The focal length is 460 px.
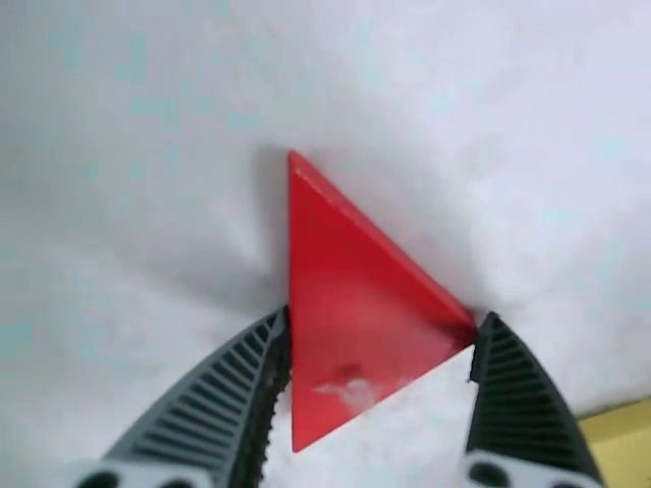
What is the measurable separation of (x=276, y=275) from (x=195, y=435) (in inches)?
1.57

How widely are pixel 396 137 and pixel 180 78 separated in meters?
0.042

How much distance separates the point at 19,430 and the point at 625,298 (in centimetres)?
18.8

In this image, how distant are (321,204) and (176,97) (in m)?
0.034

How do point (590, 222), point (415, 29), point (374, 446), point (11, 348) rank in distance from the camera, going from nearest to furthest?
point (415, 29)
point (590, 222)
point (11, 348)
point (374, 446)

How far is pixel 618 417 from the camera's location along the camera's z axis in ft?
0.447

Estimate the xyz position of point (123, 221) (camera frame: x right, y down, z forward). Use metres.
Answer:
(-0.045, -0.006, 0.103)

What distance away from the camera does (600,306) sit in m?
0.114

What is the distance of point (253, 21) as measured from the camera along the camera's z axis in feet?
0.257

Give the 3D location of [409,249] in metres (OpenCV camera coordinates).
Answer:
(0.019, 0.001, 0.105)

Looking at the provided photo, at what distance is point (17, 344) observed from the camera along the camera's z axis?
12.9cm

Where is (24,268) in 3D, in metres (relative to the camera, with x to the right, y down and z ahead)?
(-0.074, 0.006, 0.113)

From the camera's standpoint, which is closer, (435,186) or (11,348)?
(435,186)

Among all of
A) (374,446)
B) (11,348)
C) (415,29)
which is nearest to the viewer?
(415,29)

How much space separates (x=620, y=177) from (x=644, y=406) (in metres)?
0.081

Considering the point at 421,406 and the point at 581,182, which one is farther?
the point at 421,406

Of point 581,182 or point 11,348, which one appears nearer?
point 581,182

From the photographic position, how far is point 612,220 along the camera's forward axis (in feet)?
0.325

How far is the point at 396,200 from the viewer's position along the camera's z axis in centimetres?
9.7

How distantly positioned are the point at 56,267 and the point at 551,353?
0.129m

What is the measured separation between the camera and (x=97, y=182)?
0.097 meters

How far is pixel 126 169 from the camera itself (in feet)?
0.313

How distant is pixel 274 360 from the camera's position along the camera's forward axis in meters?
0.104
